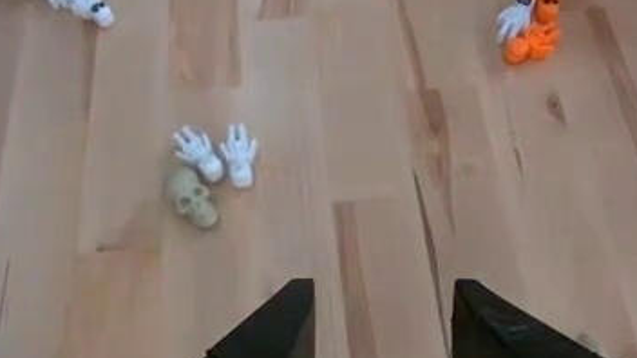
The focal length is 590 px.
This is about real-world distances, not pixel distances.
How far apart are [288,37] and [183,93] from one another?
71 millimetres

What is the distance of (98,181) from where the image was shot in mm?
317

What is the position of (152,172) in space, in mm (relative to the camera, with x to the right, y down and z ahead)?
(-88, -3, 317)

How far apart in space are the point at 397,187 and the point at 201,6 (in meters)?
0.173

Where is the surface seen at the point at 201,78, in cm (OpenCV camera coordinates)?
(-6.7, -5.7, 34.6)

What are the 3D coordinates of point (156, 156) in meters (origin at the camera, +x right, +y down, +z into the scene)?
(-0.087, -0.012, 0.322)

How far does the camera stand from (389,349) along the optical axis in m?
0.264

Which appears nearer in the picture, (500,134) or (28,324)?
(28,324)

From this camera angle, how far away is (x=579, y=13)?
0.352 meters

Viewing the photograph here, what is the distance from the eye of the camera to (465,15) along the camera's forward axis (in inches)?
14.02

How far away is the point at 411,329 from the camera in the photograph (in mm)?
268

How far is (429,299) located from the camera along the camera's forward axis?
10.80 inches

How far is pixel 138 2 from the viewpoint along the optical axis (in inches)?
14.87

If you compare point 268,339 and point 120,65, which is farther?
point 120,65

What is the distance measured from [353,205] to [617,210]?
0.133m

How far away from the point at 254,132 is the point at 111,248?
96 millimetres

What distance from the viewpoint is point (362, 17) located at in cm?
36.0

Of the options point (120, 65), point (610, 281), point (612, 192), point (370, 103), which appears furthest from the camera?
point (120, 65)

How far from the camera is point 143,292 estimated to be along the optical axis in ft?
0.936

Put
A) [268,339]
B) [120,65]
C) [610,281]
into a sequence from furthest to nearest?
[120,65] → [610,281] → [268,339]

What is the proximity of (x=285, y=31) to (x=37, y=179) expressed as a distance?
163 mm

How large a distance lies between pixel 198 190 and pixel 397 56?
13.9 centimetres

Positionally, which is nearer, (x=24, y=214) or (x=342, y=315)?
(x=342, y=315)
